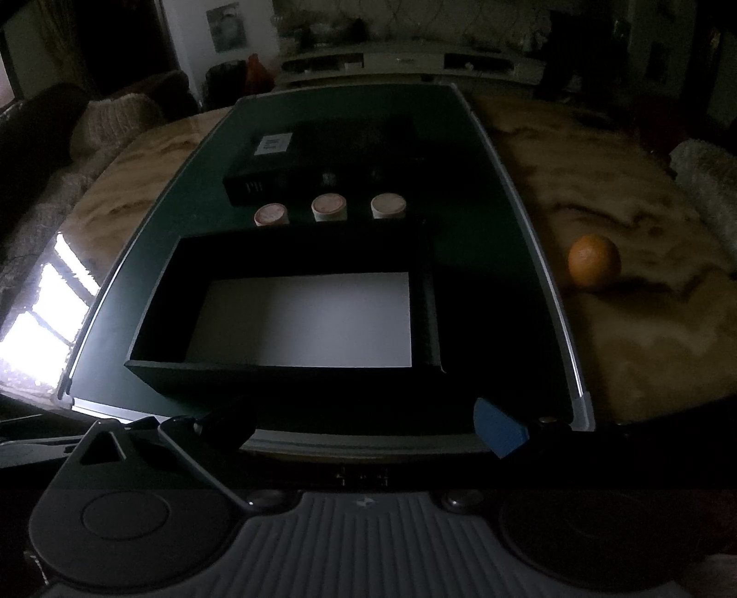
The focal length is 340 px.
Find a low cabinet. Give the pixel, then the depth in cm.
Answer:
(406, 62), 154.1 cm

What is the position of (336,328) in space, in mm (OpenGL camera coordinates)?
(-26, -10, -314)

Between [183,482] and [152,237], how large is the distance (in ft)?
1.60

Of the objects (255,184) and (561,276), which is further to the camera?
(255,184)

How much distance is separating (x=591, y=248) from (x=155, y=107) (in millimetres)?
1607

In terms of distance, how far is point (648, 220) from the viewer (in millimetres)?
406

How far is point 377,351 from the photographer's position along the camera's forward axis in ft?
0.98

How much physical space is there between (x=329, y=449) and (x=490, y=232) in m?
0.30

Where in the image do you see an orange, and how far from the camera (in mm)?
[594, 260], 298 mm

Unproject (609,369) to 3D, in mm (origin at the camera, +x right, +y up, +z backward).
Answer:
(244, -52, -277)

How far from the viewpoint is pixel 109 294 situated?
1.215 feet

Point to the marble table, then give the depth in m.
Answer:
[645,276], 0.340 m

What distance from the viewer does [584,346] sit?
295mm

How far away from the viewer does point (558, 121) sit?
1.996 feet

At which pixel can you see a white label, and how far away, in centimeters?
(273, 144), 44.8 centimeters

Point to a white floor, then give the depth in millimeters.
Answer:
[304,318], 322 millimeters

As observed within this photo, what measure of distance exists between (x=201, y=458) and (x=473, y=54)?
2.18 m

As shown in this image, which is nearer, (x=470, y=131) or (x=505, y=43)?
(x=470, y=131)

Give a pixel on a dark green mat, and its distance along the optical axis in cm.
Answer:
(479,221), 39.0 cm

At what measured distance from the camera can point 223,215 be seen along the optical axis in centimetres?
43.4

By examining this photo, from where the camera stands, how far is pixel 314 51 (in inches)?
60.01

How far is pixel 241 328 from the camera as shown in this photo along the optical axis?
0.32 m

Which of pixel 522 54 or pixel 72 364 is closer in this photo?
pixel 72 364
